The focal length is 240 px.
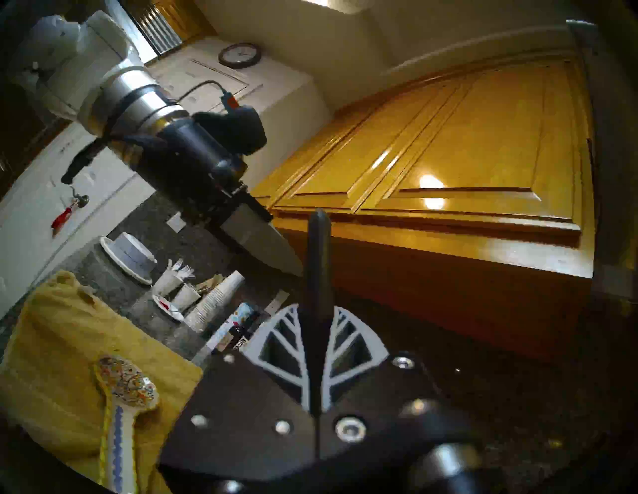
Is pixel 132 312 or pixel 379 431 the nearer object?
pixel 379 431

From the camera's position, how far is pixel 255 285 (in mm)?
1140

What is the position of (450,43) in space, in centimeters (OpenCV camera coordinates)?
(64.2, -95.4, 95.1)

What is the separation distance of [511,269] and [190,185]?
388 mm

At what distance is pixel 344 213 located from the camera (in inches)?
23.03

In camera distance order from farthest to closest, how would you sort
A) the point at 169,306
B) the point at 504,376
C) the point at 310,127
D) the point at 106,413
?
the point at 310,127
the point at 169,306
the point at 504,376
the point at 106,413

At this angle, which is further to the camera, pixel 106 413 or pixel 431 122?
pixel 431 122

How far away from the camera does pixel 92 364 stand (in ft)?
0.838

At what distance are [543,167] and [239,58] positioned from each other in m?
1.788

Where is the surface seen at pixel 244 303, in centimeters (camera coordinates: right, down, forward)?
(-28.5, 23.5, 96.4)

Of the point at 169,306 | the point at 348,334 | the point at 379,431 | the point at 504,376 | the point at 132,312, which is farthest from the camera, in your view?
the point at 169,306

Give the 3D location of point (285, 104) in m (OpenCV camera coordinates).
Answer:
(-0.174, -0.834, 1.381)

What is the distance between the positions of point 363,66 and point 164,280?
58.67 inches

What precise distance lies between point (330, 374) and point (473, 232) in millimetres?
385

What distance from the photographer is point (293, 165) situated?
3.979 ft

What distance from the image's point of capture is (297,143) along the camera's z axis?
1.446 metres

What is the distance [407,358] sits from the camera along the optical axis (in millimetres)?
75

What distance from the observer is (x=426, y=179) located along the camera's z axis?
49.9 centimetres

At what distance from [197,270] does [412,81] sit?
143.0 cm

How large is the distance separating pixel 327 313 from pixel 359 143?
911mm

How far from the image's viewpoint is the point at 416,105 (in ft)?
2.944

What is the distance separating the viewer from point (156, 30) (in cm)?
141.5
